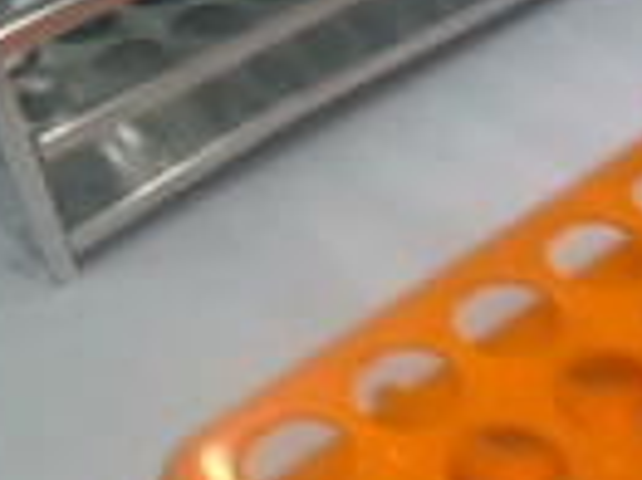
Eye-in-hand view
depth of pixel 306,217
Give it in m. 0.283 metres.
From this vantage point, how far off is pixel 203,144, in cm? 28.4 centimetres.
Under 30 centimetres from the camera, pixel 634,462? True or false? True.
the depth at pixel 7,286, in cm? 27.5 centimetres.
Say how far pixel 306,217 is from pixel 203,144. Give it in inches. 1.3 inches.
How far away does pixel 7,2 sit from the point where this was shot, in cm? 23.7 centimetres.
